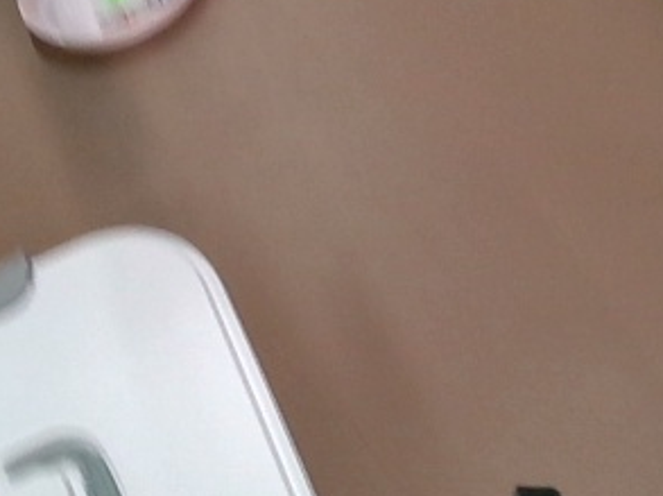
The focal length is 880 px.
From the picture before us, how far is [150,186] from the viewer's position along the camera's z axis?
0.665 m

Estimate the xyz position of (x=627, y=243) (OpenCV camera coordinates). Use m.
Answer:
(0.190, -0.004, 0.564)

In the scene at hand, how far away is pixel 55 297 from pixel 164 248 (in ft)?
0.192

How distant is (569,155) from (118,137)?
34.8 centimetres

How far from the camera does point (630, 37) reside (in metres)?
0.649

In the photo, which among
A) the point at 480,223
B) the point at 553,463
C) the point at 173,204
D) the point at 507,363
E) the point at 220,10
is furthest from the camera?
the point at 220,10

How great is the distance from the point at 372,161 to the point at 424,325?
0.447 feet

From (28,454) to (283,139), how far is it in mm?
336

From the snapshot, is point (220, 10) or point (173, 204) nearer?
point (173, 204)

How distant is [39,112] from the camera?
0.728 metres

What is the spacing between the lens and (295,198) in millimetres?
632

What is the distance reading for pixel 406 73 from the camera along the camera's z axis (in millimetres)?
673

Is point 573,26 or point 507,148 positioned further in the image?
point 573,26

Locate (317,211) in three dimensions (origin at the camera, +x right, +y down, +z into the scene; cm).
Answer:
(-1.0, -2.7, 62.2)

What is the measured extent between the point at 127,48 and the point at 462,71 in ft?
0.958

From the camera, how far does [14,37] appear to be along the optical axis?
2.578 ft

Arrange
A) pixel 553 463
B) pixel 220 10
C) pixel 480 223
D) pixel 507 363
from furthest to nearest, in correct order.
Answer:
pixel 220 10, pixel 480 223, pixel 507 363, pixel 553 463

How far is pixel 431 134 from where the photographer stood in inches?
25.10

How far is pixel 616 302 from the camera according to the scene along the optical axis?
1.791 ft

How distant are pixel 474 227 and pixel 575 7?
21.4cm

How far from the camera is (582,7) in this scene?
2.206ft

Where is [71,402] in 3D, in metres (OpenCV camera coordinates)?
(-0.119, 0.070, 0.404)

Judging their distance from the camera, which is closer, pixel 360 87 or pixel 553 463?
pixel 553 463
